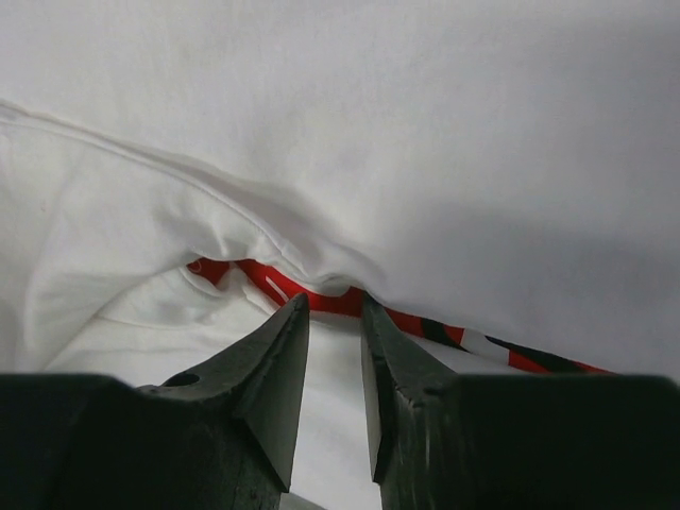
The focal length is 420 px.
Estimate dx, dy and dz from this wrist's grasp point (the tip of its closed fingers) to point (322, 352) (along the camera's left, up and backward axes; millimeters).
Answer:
(5, -21, -17)

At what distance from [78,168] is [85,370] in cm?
11.5

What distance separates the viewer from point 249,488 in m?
0.07

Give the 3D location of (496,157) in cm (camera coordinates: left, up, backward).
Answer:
(-4.0, 2.6, -11.2)

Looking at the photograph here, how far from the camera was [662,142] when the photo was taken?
9.8 cm

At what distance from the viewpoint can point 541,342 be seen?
0.13 meters

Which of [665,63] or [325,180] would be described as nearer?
[665,63]

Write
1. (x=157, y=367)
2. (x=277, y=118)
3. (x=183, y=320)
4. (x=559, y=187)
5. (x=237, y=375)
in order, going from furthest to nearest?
1. (x=157, y=367)
2. (x=183, y=320)
3. (x=277, y=118)
4. (x=559, y=187)
5. (x=237, y=375)

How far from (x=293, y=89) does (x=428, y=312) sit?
0.08 metres

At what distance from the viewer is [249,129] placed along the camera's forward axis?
134 millimetres

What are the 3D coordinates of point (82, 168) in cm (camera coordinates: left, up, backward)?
(10.3, 3.3, -15.9)

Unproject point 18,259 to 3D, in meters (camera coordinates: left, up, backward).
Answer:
(0.159, -0.003, -0.199)

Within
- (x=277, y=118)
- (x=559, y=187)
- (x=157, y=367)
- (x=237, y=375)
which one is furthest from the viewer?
(x=157, y=367)

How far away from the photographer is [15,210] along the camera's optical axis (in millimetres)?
186

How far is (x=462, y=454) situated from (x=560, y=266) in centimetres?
10.0

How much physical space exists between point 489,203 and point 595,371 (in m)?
0.06

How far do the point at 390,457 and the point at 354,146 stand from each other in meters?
0.09

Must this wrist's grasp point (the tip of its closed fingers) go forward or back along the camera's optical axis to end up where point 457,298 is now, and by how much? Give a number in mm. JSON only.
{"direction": "back", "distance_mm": 19}

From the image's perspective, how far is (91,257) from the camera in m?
0.16

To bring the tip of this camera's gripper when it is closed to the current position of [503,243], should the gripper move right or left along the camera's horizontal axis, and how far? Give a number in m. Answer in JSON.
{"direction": "right", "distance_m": 0.050}

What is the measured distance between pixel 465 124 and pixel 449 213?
0.03m

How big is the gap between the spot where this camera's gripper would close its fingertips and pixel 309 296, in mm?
10

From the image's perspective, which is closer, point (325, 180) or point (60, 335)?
point (325, 180)

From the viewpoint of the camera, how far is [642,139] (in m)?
0.10

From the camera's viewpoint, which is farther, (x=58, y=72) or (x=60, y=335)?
(x=60, y=335)

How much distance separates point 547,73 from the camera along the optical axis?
101mm

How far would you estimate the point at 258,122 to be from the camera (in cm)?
13.2
